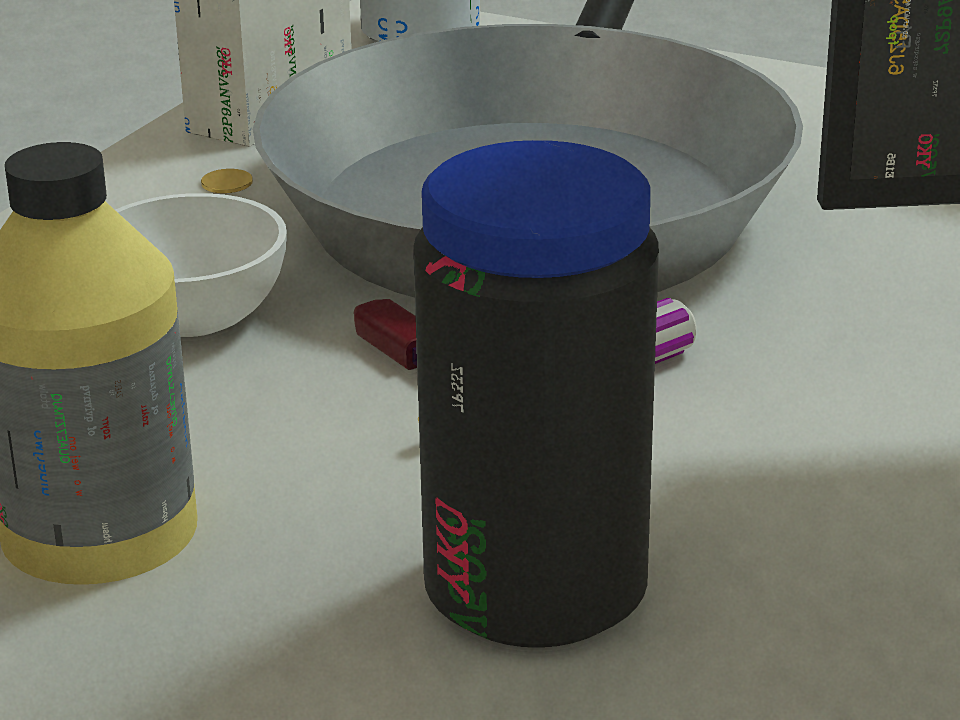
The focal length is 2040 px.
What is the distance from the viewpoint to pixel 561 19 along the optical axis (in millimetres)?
3767

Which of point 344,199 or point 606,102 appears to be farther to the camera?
point 606,102

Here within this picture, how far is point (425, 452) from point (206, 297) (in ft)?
0.632

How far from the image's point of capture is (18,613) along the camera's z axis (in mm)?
657

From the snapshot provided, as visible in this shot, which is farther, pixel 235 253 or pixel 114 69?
pixel 114 69

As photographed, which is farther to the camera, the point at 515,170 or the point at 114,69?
the point at 114,69

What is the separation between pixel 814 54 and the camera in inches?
141.52

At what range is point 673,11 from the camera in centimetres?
379.7

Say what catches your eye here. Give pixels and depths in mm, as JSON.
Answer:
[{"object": "jar", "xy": [536, 389], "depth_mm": 585}, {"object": "coin", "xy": [226, 180], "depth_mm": 945}]

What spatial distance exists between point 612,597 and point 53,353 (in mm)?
188

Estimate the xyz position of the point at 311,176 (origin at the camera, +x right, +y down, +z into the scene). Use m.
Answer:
(-0.076, -0.083, 0.922)

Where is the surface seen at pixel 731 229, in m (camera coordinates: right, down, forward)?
(0.104, -0.054, 0.845)

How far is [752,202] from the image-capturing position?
2.749ft

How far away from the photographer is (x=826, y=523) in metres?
0.696

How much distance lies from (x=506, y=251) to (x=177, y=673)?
173 mm

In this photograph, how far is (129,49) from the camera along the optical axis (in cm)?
365.9

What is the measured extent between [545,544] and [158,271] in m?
0.152

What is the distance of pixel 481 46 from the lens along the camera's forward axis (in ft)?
3.263
